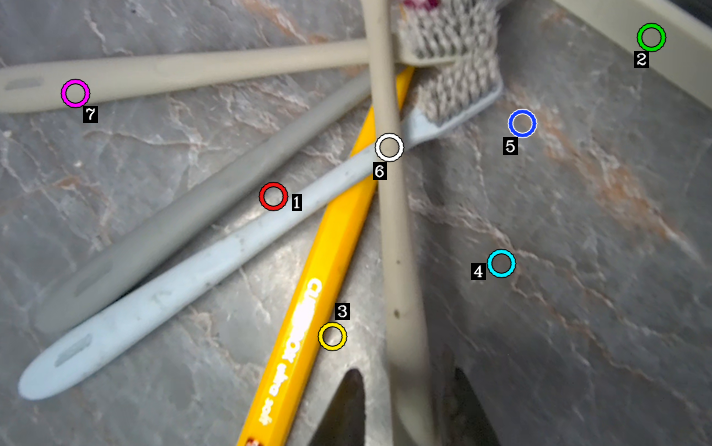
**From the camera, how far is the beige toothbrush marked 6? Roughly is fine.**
approx. 9 centimetres

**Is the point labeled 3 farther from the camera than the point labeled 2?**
yes

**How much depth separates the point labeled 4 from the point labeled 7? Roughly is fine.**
approx. 4 centimetres

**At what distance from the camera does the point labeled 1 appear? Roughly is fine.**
approx. 12 centimetres

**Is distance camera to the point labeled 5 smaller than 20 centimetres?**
yes

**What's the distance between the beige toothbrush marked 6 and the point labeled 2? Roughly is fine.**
approx. 7 centimetres

